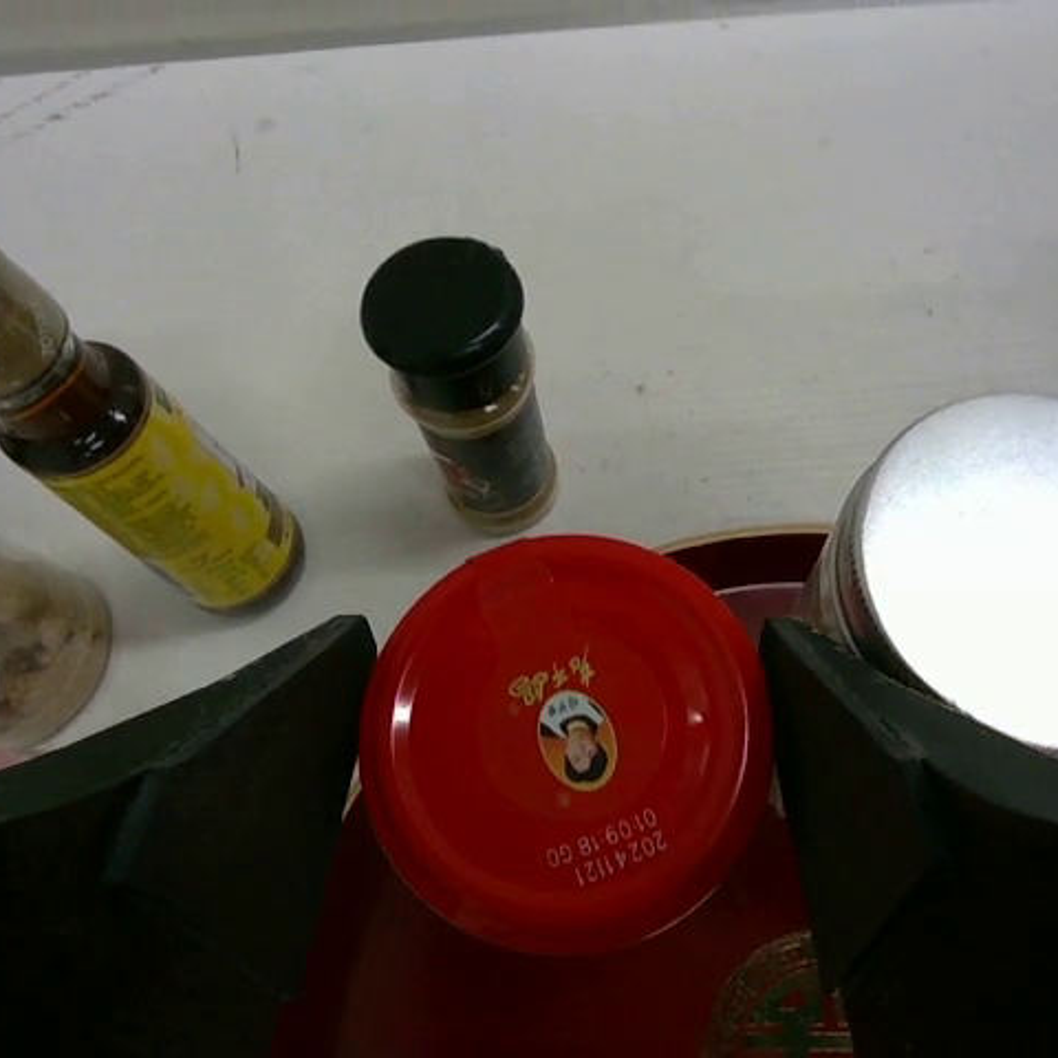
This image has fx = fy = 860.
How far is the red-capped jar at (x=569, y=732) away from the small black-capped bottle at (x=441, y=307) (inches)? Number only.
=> 4.7
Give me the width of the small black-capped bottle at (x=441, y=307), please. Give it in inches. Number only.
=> 1.4
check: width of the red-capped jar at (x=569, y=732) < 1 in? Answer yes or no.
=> No.
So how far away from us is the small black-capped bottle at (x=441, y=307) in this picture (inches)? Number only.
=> 8.3
